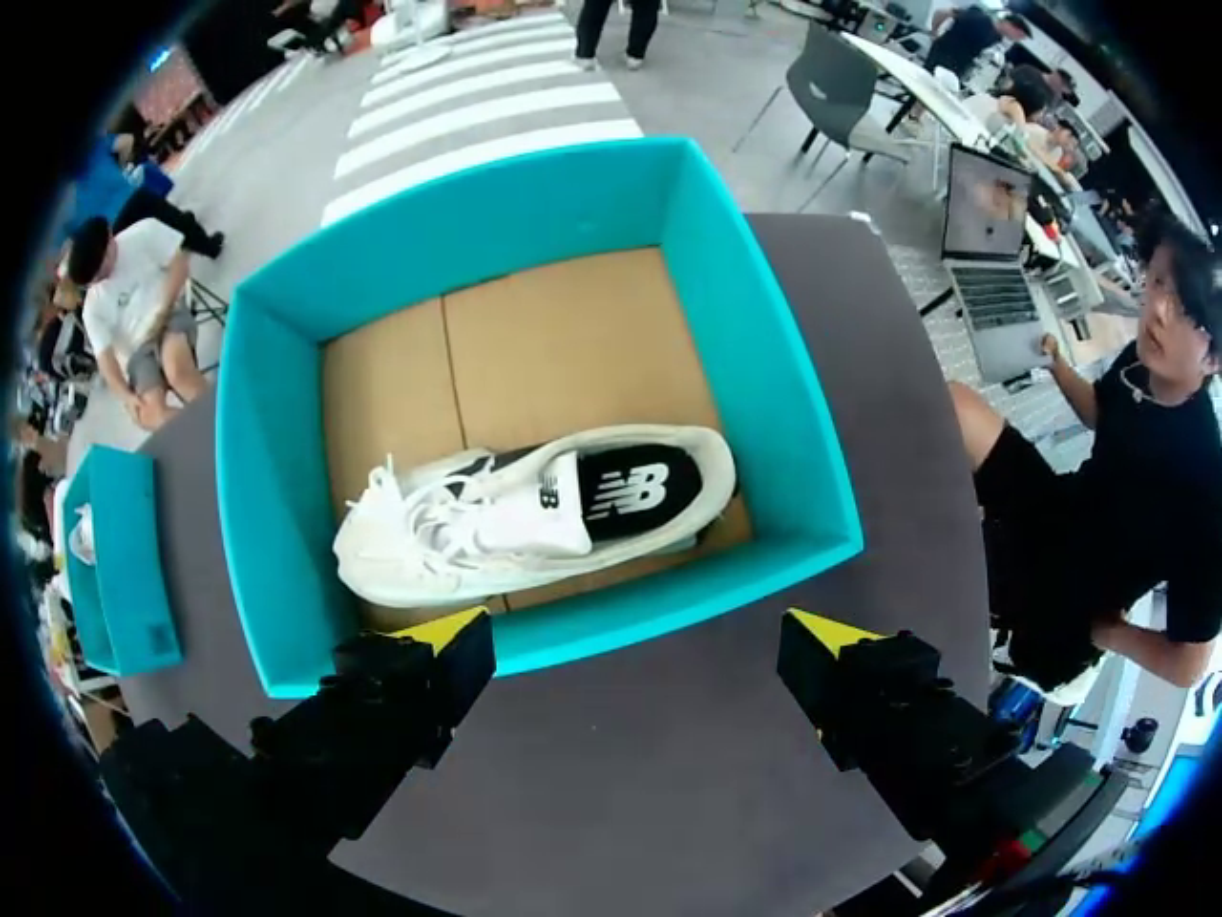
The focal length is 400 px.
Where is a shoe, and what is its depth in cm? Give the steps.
Pixel: (482, 524)
Edges: (525, 449), (545, 583)
Span in pixels = sqrt((545 - 525)^2 + (583 - 449)^2) = 135 px
Real span: about 7.3 cm
Depth = focal length * real span / span in pixels = 400 * 7.3 / 135 = 21.6 cm
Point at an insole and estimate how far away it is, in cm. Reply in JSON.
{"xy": [634, 486], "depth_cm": 27.2}
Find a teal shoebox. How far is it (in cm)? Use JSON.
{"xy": [541, 209], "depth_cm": 25.4}
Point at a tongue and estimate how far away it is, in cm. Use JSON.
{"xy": [537, 516], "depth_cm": 20.3}
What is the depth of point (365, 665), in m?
0.061
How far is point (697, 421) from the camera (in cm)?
32.9
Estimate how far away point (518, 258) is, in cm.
30.6
